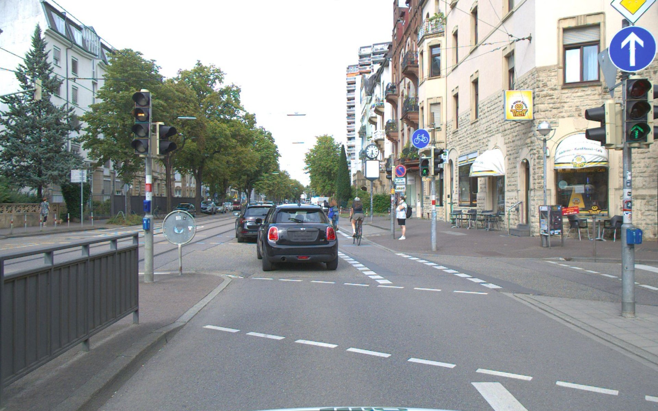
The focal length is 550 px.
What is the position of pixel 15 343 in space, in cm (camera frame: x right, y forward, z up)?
(-220, 382, -93)

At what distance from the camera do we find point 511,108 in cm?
2011

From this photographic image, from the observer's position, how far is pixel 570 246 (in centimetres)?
1692

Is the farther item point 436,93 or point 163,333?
point 436,93

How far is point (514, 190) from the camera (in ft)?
73.2

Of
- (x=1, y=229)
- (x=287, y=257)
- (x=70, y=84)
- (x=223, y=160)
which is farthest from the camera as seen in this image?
(x=223, y=160)

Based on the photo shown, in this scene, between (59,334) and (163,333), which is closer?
(59,334)

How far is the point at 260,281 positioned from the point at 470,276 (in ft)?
14.1

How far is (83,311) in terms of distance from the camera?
4.97 meters

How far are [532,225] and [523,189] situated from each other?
178 cm

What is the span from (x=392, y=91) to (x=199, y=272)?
46.0 meters

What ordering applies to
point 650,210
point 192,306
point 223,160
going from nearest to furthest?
point 192,306 → point 650,210 → point 223,160

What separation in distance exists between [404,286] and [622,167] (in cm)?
1251

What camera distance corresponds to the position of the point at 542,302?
28.1 ft

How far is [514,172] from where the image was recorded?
73.2 ft

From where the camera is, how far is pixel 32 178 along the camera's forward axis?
116ft

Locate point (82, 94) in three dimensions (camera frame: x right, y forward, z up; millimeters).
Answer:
(-25824, 56639, 10519)

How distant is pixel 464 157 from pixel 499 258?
607 inches

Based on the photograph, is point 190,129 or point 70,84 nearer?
point 190,129

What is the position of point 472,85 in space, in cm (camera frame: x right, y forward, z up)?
(710, 2852, 575)

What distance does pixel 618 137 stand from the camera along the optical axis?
61.9ft

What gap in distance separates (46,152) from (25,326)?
36.6 metres

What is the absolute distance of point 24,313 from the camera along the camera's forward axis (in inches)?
153
